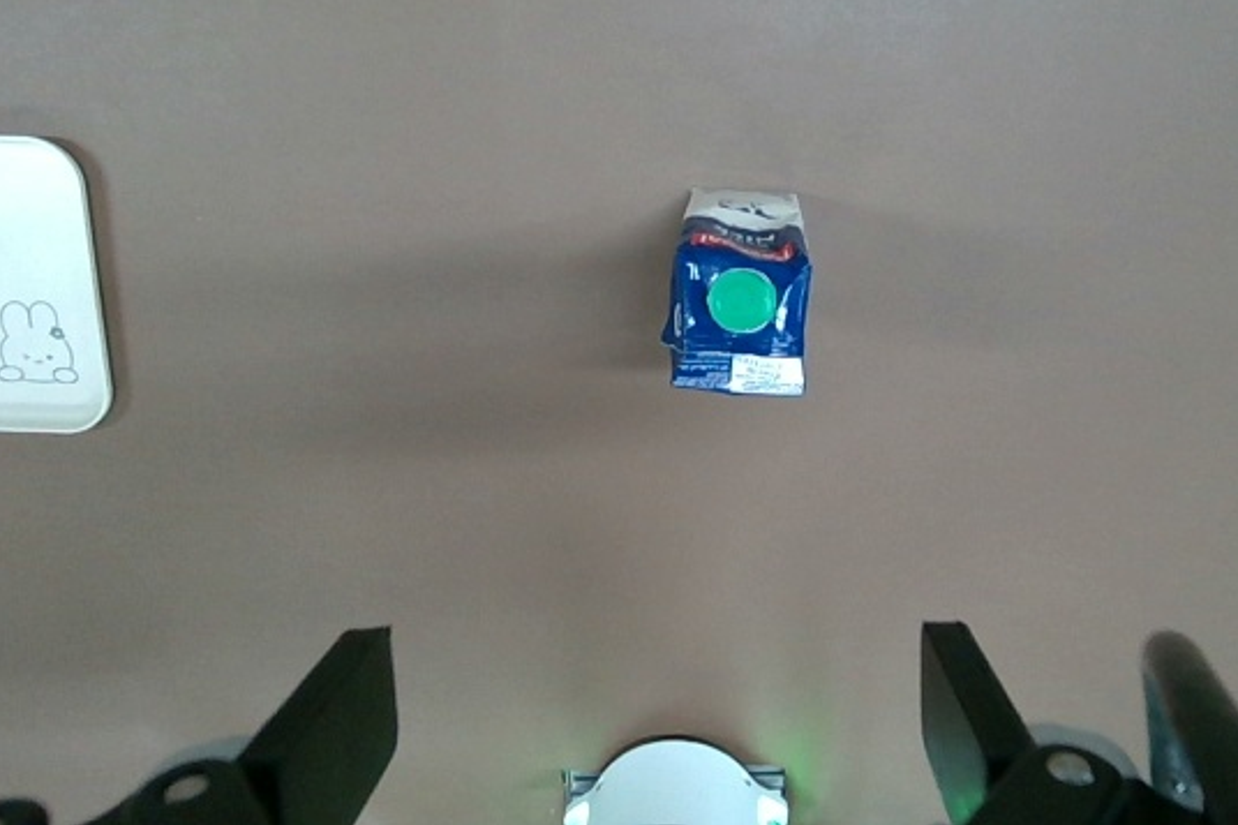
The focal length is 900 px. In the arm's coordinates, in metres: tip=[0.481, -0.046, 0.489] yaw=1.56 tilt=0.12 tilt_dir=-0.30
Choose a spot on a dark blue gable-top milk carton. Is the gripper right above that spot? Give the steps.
Dark blue gable-top milk carton: pixel (740, 280)
Where the gripper would land: (707, 300)
Offset right in the image ≈ 0.017 m
Offset up in the image ≈ 0.009 m
Image right, in the arm's axes = (cos(yaw), sin(yaw)) = (cos(1.56), sin(1.56)) = (0.011, 1.000)
Image up, in the arm's axes = (-sin(yaw), cos(yaw)) = (-1.000, 0.011)
Move = offset right · image right + offset up · image up = 0.017 · (0.011, 1.000) + 0.009 · (-1.000, 0.011) = (-0.009, 0.017) m
New position = tip + move = (0.481, -0.046) + (-0.009, 0.017) = (0.472, -0.029) m
Length of the move = √((-0.009)² + 0.017²) = 0.019 m
Lined up (within 0.02 m)? 0.019 < 0.02, so yes
